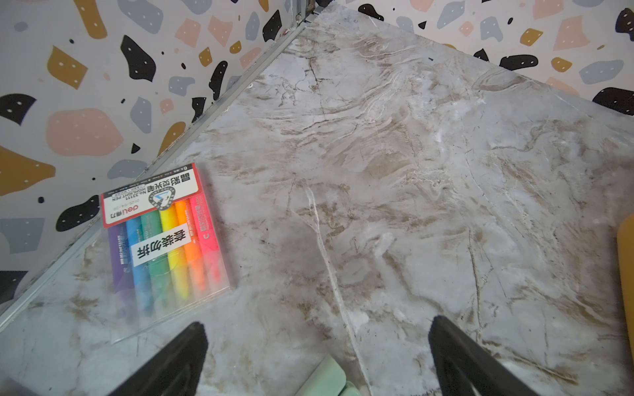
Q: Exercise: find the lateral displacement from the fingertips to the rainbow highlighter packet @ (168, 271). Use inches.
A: left 5.1
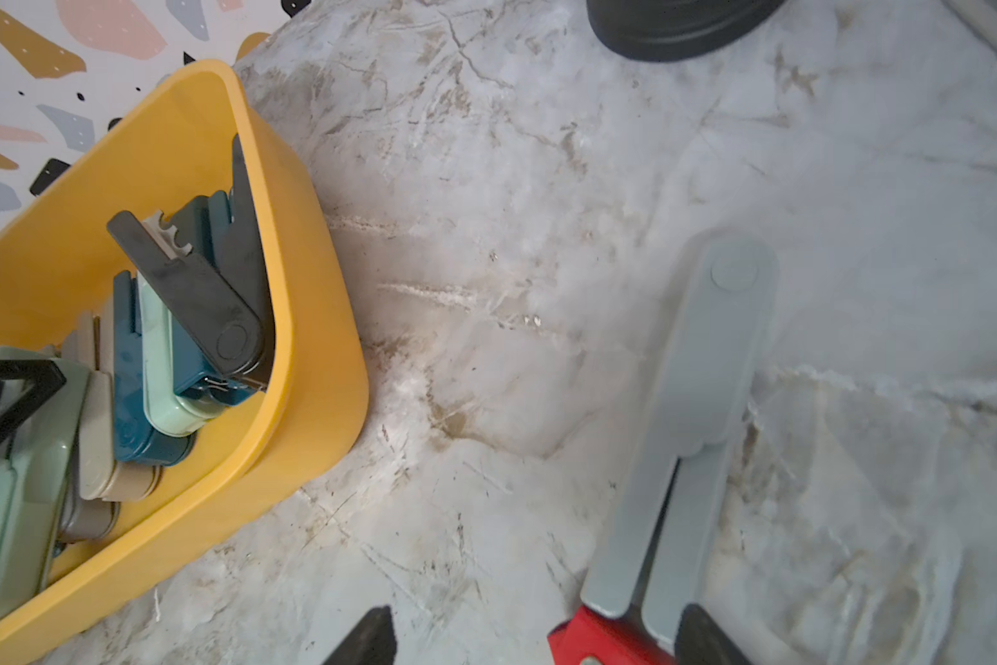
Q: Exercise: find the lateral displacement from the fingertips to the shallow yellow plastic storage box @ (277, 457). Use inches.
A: left 4.4
